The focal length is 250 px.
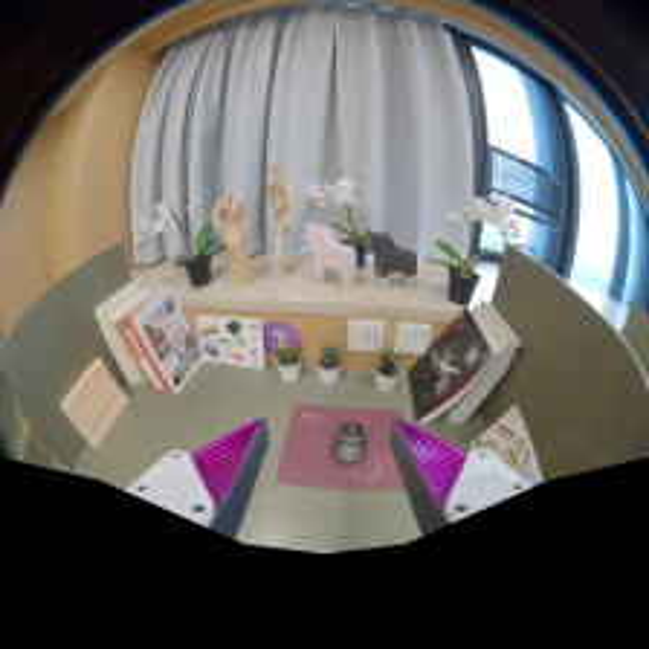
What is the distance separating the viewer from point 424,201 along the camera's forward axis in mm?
760

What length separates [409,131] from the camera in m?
0.677

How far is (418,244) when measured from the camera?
2.748 ft

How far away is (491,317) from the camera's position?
481 millimetres

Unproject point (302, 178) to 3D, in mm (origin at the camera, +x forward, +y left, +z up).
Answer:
(809, 81, 527)

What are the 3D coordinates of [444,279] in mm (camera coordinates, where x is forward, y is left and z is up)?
(724, -374, 138)

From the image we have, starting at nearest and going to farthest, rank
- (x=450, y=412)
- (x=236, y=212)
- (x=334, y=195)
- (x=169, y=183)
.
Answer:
1. (x=450, y=412)
2. (x=236, y=212)
3. (x=334, y=195)
4. (x=169, y=183)

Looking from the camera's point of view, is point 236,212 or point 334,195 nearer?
point 236,212

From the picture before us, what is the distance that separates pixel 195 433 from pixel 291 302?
396mm

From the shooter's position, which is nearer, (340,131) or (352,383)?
(352,383)

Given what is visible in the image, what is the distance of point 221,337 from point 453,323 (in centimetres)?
62.1

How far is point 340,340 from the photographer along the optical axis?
647mm

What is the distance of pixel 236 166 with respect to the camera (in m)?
0.712

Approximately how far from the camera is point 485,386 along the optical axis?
45.1cm

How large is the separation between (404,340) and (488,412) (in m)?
0.292

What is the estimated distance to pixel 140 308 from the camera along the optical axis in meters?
0.513

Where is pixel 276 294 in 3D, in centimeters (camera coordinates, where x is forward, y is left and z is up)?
(62.8, 12.2, 7.4)

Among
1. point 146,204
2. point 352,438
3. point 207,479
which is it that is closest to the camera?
point 207,479

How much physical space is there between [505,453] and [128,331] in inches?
35.50

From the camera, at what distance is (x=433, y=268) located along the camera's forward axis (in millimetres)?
805

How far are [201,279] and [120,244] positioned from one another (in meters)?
0.307

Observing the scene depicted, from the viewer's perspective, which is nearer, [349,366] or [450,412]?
[450,412]

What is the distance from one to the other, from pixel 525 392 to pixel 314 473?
447mm
